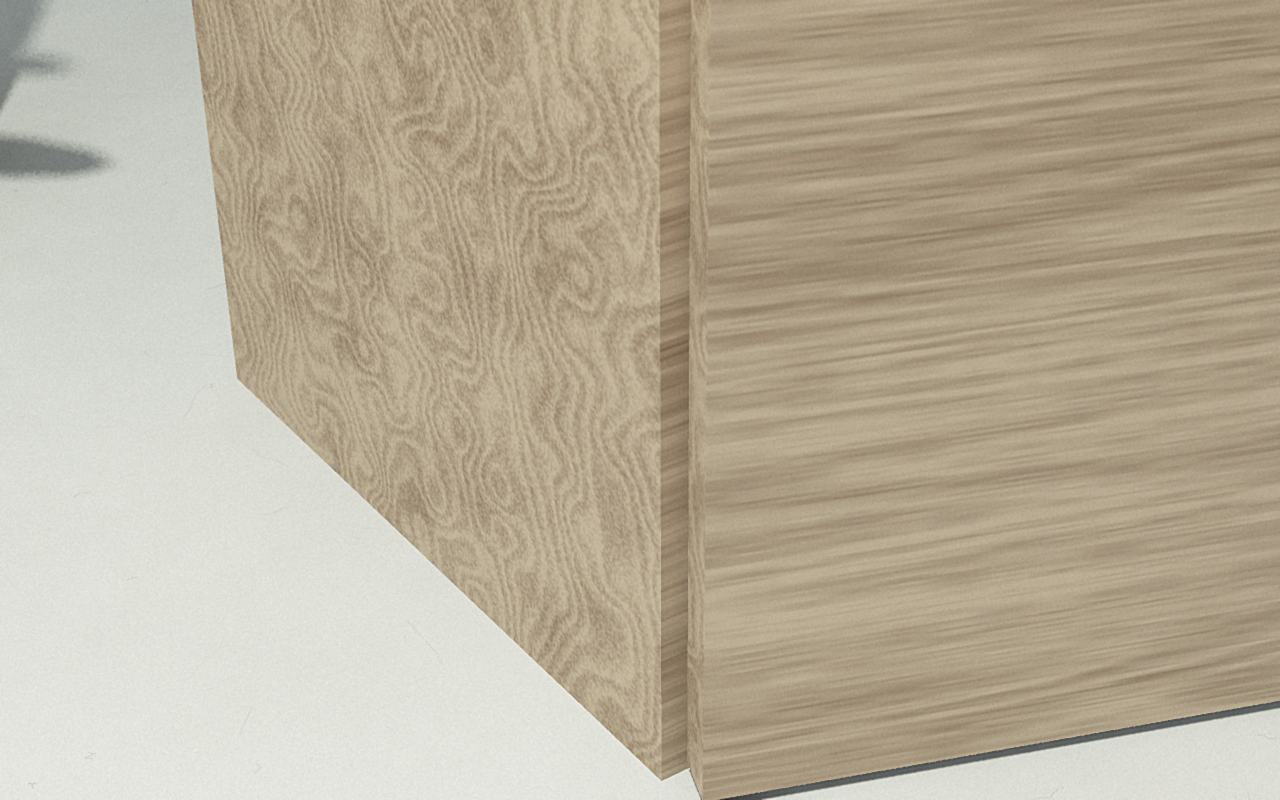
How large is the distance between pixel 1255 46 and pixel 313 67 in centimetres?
23.3

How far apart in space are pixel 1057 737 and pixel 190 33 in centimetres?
52.4

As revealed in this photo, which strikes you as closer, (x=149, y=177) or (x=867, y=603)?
(x=867, y=603)

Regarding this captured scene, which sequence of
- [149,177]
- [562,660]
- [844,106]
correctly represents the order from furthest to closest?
[149,177]
[562,660]
[844,106]

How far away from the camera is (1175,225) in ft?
1.481

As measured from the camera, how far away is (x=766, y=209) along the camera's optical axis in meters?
0.426

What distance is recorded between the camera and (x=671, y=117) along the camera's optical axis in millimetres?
426

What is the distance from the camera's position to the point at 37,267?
2.389 feet

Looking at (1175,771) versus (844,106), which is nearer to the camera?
(844,106)

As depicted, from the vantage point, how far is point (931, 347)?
0.452m

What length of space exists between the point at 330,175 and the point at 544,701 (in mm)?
144

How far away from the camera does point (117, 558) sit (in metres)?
0.589

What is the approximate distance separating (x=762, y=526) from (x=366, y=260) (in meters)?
0.148

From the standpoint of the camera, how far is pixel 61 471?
2.049 ft

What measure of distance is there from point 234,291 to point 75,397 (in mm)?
60

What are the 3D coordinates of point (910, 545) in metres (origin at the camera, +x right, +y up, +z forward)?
(0.058, -0.031, 0.478)

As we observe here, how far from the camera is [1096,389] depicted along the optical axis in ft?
1.536

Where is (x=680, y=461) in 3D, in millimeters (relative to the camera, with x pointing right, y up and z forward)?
(9, -13, 469)

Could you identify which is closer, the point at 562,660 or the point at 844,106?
the point at 844,106

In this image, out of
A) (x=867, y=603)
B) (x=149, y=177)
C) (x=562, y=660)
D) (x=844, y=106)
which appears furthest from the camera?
(x=149, y=177)

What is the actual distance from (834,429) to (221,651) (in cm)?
18.4

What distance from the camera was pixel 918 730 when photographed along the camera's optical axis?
1.661 feet

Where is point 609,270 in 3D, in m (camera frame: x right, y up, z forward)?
(-0.006, 0.027, 0.458)
